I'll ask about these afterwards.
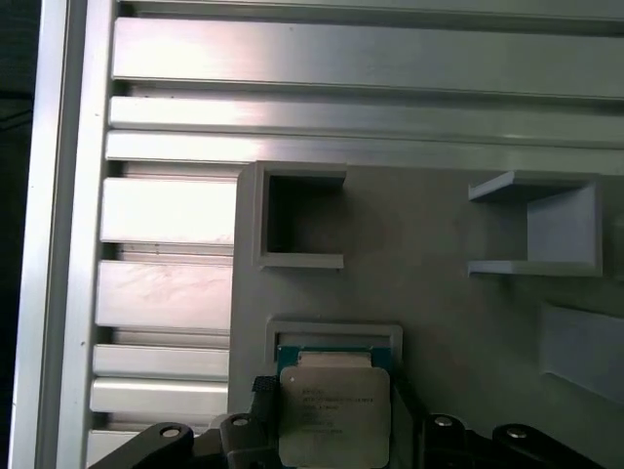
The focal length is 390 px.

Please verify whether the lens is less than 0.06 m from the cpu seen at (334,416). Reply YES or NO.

NO

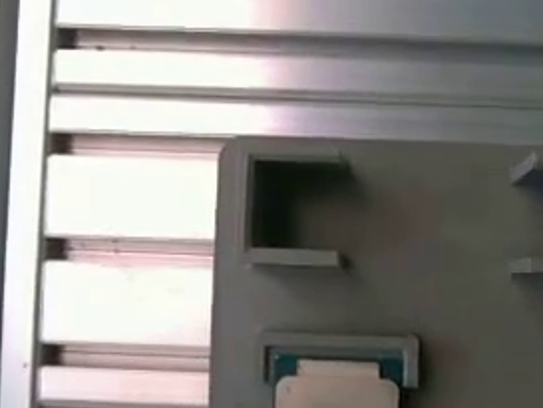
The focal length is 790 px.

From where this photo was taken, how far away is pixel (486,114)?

0.293 m

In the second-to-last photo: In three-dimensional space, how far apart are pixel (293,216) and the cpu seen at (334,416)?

0.085 m

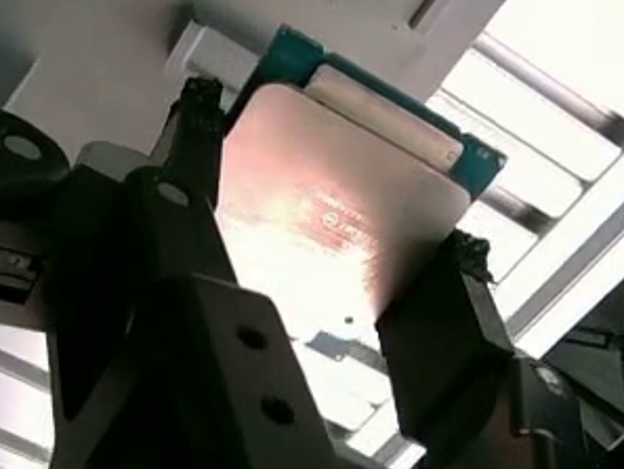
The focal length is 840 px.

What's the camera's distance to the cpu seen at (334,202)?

0.144 m

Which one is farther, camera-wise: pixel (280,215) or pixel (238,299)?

pixel (280,215)

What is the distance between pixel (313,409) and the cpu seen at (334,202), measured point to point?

0.067 m

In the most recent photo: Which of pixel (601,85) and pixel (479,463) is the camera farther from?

pixel (601,85)

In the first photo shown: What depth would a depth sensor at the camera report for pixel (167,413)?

0.181 m

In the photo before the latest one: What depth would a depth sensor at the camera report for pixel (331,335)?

0.274 m

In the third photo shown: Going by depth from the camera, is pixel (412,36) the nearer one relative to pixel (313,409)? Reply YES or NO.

NO

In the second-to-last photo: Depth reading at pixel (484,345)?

0.278 m

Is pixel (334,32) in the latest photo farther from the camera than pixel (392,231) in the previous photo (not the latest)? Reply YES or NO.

NO

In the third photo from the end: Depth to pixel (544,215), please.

0.165 m

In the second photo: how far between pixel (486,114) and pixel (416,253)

0.060 m

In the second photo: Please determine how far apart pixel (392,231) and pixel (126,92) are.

0.115 m

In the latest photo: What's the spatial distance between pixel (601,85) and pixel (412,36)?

0.064 m

